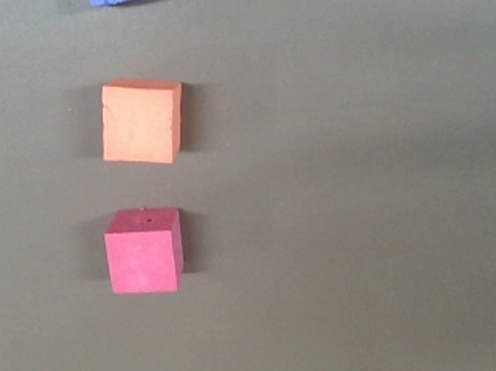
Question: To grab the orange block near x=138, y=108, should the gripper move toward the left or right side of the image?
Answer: left

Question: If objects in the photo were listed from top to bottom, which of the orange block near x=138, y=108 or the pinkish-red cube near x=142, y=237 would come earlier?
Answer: the orange block

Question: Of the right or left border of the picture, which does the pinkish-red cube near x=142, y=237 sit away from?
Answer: right

